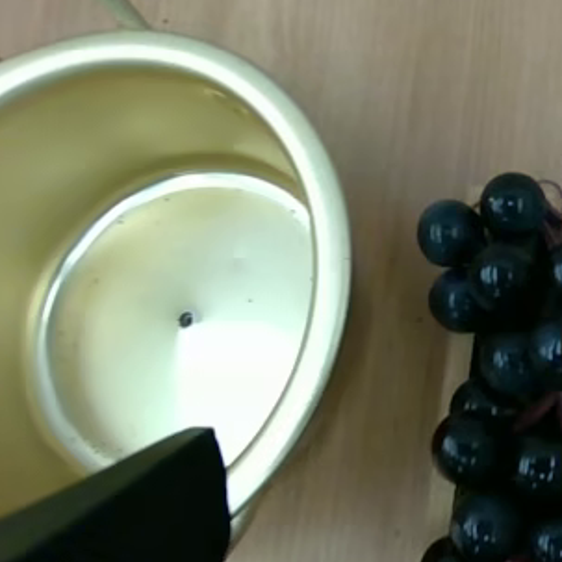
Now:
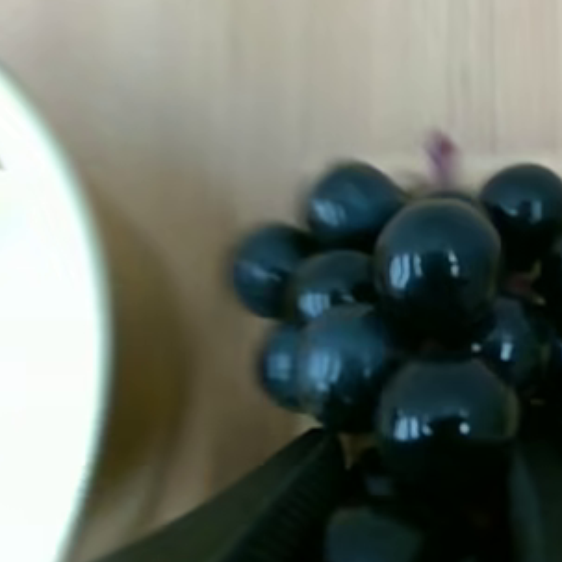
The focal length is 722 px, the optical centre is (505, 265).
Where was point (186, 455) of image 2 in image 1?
[353, 390]
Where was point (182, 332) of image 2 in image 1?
[360, 302]
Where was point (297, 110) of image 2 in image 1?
[458, 151]
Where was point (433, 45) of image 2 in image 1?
[561, 113]
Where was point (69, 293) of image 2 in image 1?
[336, 245]
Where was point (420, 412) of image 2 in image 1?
[556, 327]
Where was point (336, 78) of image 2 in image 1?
[488, 131]
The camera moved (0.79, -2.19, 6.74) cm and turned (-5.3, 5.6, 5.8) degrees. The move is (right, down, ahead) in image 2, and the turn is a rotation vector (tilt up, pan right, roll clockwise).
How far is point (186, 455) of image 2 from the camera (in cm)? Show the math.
Same point in image 1: (353, 390)
Lens distortion: small
With the camera's turn undone = (353, 390) rotated by (5.3, -5.6, -5.8) degrees = (290, 343)
Disparity in y = 343 - 455 = -112 px
Pixels from centre = 343 - 265 = 78 px
Depth = (focal length × move down - pixels from centre × move ahead) / disparity = (722 × (-2.19) - 78 × 6.74) / (-112) = (-1581.18 - 525.72) / (-112) = -2106.9 / (-112) = 18.8 cm
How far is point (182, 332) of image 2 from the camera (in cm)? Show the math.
Same point in image 1: (360, 302)
Lens distortion: small
With the camera's turn undone = (360, 302) rotated by (5.3, -5.6, -5.8) degrees = (286, 254)
Disparity in x = 286 - 182 = 104 px
Pixels from centre = 286 - 505 = -219 px
Depth = (focal length × move right - pixels from centre × move ahead) / disparity = (722 × 0.79 - (-219) × 6.74) / 104 = (570.38 - (-1476.06)) / 104 = 2046.44 / 104 = 19.7 cm
